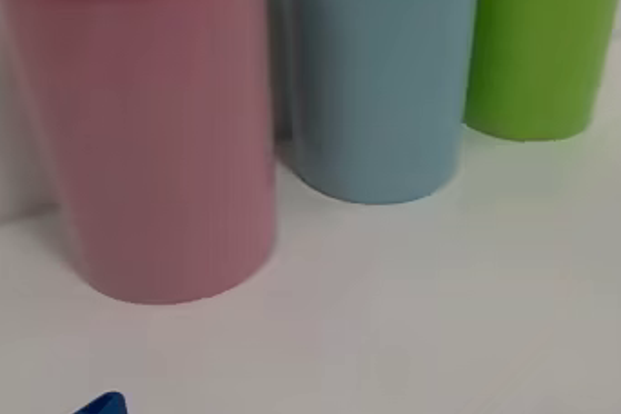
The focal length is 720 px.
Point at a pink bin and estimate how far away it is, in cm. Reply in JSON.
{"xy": [144, 104], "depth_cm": 40.6}
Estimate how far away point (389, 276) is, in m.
0.525
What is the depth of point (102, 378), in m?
0.437
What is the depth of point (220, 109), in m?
0.433
